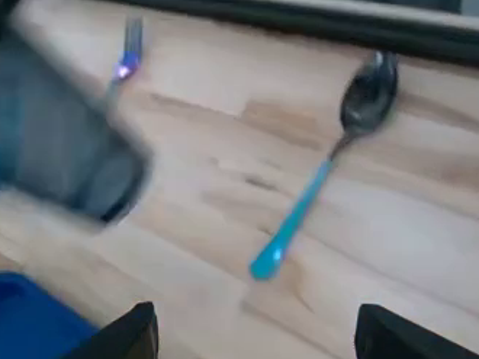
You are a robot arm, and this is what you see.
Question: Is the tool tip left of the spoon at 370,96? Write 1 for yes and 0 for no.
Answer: 1

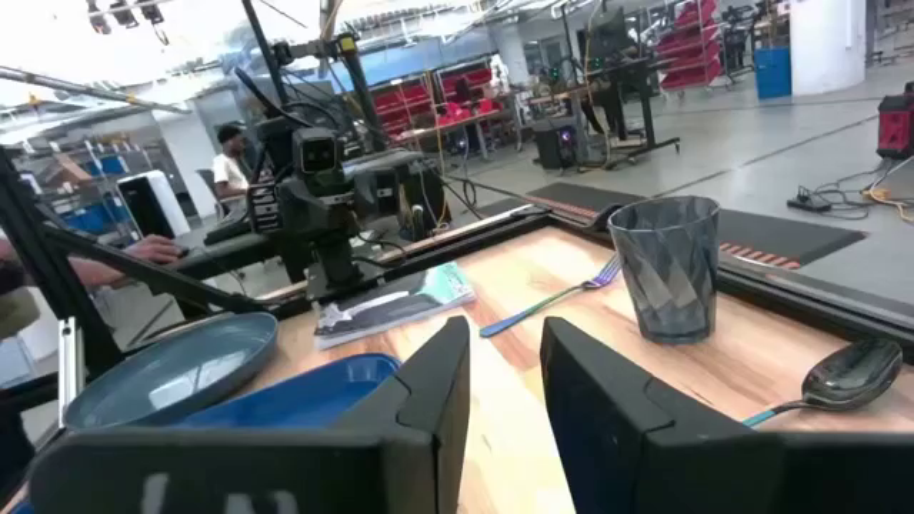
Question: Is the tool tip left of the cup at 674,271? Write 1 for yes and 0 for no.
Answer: 1

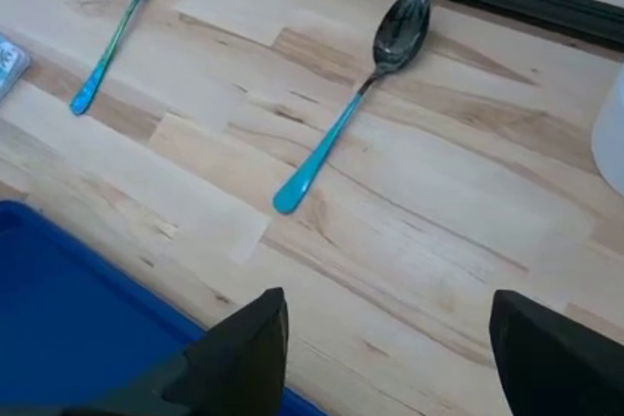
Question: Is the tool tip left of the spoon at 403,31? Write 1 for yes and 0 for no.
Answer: 1

